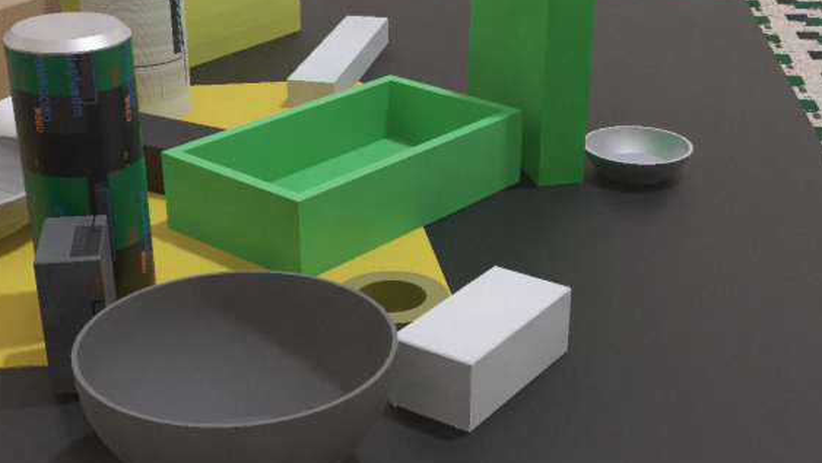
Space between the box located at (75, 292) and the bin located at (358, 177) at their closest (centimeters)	9 centimetres
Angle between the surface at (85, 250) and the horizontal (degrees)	0°
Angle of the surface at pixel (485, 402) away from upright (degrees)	0°
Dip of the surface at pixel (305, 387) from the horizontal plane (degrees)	45°
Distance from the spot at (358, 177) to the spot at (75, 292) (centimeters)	17 centimetres
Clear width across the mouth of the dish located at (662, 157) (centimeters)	6 centimetres
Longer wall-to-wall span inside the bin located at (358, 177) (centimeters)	16 centimetres
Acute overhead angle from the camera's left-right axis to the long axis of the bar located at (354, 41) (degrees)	79°
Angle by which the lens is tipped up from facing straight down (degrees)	66°
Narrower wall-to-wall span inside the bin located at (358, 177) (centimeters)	9 centimetres
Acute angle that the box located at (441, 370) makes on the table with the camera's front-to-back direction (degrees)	35°
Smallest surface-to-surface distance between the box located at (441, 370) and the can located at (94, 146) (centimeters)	14 centimetres
